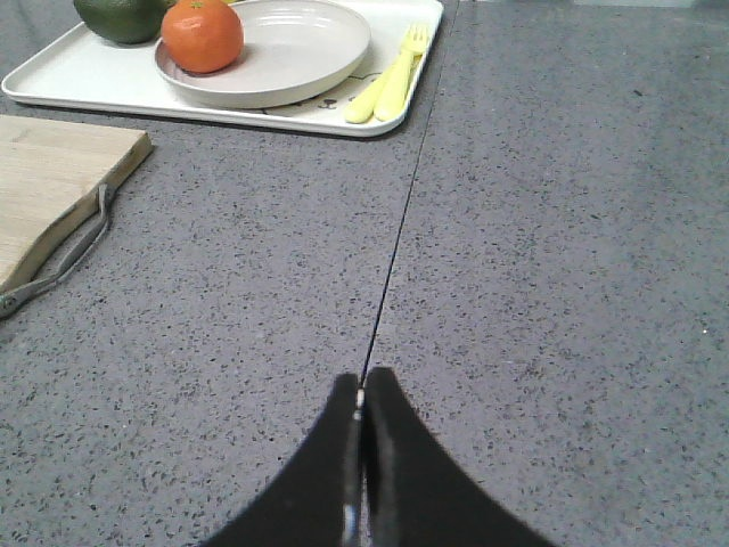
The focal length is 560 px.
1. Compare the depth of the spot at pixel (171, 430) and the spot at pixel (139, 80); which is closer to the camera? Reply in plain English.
Of the spot at pixel (171, 430) and the spot at pixel (139, 80), the one in front from the camera's view is the spot at pixel (171, 430).
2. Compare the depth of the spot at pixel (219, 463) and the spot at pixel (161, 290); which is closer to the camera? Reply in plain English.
Of the spot at pixel (219, 463) and the spot at pixel (161, 290), the one in front from the camera's view is the spot at pixel (219, 463).
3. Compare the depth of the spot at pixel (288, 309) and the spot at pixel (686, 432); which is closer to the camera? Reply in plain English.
Of the spot at pixel (288, 309) and the spot at pixel (686, 432), the one in front from the camera's view is the spot at pixel (686, 432).
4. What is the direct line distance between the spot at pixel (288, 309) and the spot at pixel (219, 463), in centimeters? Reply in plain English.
The estimated distance from the spot at pixel (219, 463) to the spot at pixel (288, 309) is 9.5 cm.
